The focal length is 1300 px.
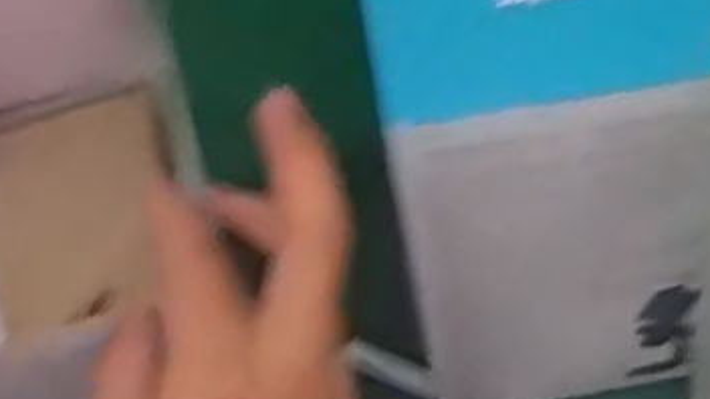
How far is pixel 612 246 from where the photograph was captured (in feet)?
1.834

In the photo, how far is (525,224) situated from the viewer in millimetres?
536

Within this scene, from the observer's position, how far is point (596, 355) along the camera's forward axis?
652mm

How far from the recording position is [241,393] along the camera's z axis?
0.407 meters

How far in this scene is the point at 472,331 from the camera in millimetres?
611

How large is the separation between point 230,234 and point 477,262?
15.6 cm

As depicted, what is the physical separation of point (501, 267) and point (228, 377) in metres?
0.186

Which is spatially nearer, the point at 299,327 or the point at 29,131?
the point at 299,327

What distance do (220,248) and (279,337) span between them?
3.7cm

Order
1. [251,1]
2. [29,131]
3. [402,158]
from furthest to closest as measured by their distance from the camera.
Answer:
[251,1]
[29,131]
[402,158]

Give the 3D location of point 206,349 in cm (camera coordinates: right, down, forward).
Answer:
(-4.6, 4.7, 41.5)

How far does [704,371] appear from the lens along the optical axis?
635 millimetres

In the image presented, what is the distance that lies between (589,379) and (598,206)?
0.562 ft

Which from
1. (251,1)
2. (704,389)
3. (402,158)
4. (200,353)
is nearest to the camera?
(200,353)

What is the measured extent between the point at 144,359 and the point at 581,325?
0.263 meters

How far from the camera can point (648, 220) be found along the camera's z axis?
53.9 centimetres

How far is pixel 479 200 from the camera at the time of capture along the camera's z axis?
0.524m

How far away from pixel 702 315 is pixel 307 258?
266 millimetres

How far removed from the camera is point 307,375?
1.371 feet

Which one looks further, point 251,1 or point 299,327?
point 251,1

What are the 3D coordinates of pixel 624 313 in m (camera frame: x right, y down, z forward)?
(0.130, 0.055, 0.623)

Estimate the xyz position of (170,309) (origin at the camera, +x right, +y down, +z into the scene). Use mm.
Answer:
(-59, 35, 428)

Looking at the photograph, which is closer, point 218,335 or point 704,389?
point 218,335
